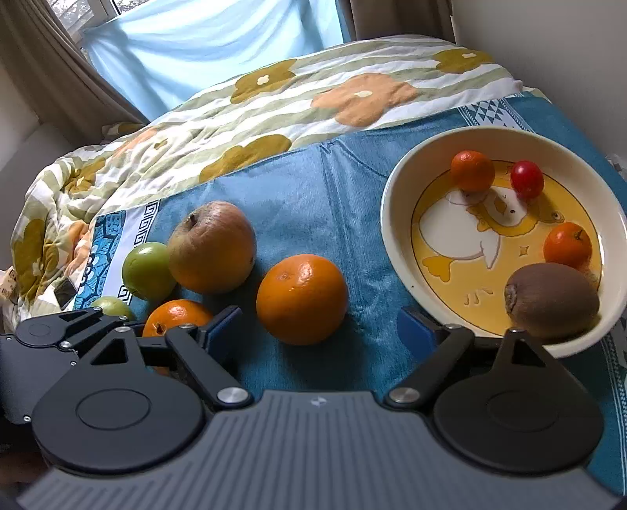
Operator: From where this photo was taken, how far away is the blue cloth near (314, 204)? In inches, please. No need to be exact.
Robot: Looks like 10 inches.
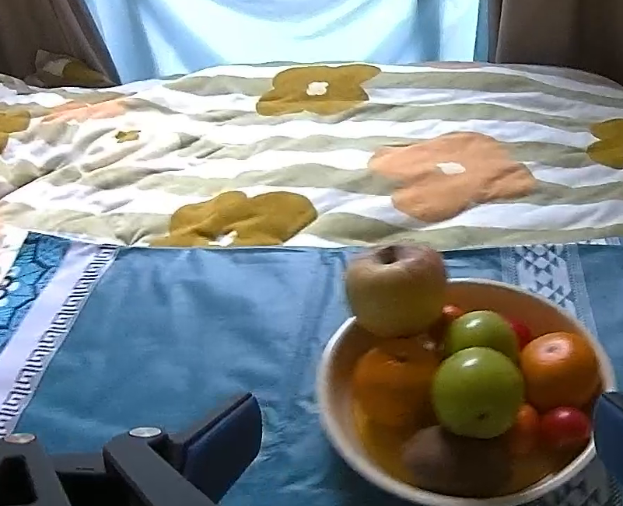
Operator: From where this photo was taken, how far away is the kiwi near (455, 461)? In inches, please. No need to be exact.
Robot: Looks like 13 inches.
